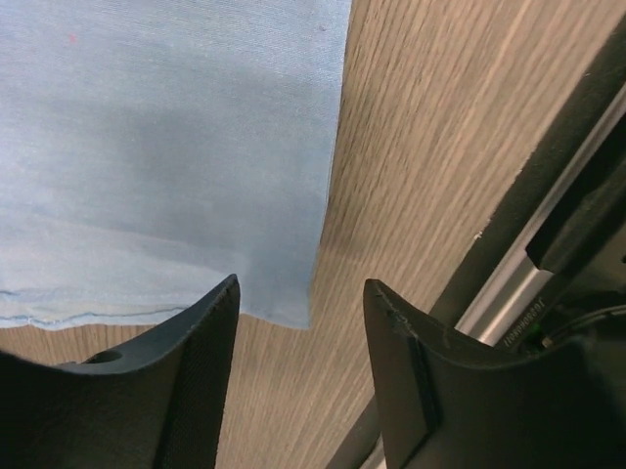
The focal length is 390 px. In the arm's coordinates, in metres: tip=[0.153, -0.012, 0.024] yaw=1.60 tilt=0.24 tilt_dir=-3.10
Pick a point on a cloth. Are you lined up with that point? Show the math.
Cloth: at (168, 126)
Going straight down, the gripper lands at: (305, 259)
Gap right in the picture ~ -0.044 m
Gap up in the picture ~ 0.058 m
Picture right, in the arm's axes = (cos(yaw), sin(yaw)) = (cos(1.60), sin(1.60)) = (-0.029, 1.000)
Picture up, in the arm's axes = (-sin(yaw), cos(yaw)) = (-1.000, -0.029)
Move = gap right * picture right + gap up * picture up = -0.044 * (-0.029, 1.000) + 0.058 * (-1.000, -0.029) = (-0.057, -0.046) m
Goal = tip + move = (0.153, -0.012) + (-0.057, -0.046) = (0.096, -0.058) m
Distance to move = sqrt((-0.057)**2 + (-0.046)**2) = 0.073 m
Lined up (within 0.02 m)? 0.073 >= 0.02, so no
